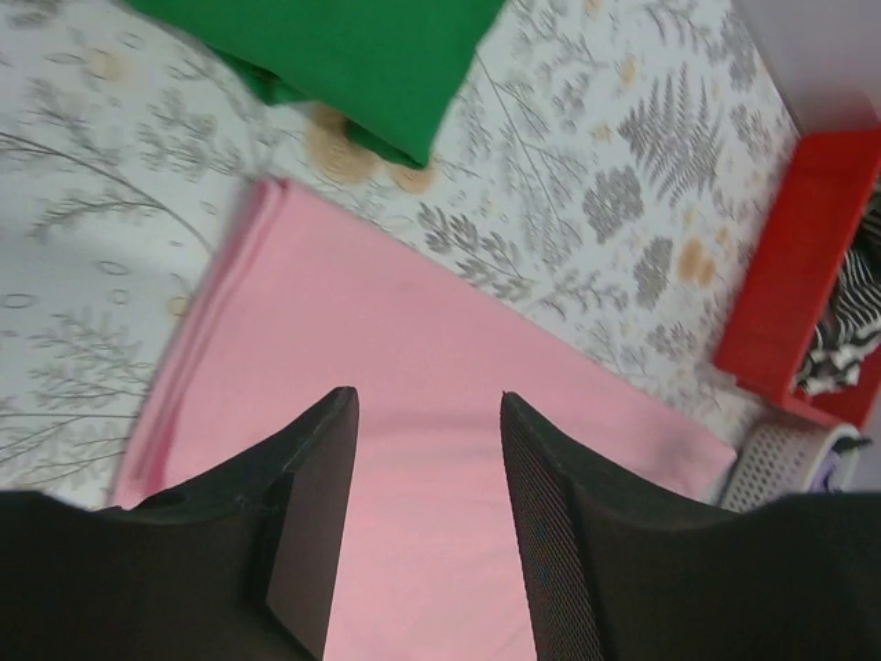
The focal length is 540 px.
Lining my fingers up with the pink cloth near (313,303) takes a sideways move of 5.5 centimeters left.
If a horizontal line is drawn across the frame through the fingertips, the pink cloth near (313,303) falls above it.
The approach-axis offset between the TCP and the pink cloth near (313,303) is 9.5 centimeters.
